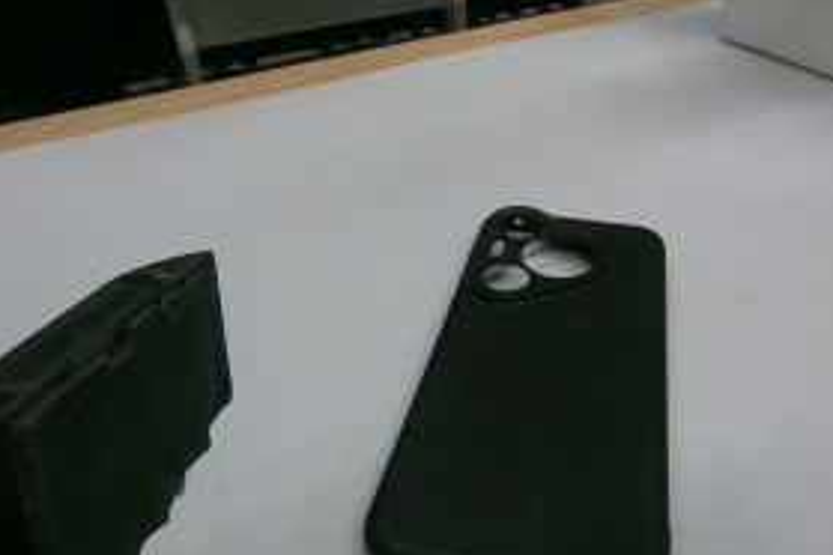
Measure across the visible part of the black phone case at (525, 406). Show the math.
True size ≈ 7.5 cm
Edge pixels: (420, 387), (667, 433)
Size in pixels = √((667 − 420)² + (433 − 387)²) = 251 px
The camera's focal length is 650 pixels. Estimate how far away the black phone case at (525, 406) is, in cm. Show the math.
Depth = focal length × true size / size in pixels = 650 × 7.5 / 251 = 19.4 cm
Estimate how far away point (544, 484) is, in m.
0.17
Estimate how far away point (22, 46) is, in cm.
150.8
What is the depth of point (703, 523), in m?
0.18
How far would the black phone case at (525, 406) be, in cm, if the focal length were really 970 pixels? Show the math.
Depth = focal length × true size / size in pixels = 970 × 7.5 / 251 = 29.0 cm
